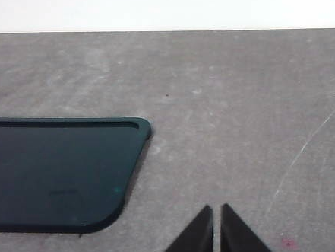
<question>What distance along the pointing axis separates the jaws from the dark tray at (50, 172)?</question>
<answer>About 18 centimetres along the axis.</answer>
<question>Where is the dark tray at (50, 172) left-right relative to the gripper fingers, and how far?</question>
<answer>My estimate is 15 centimetres to the left.</answer>
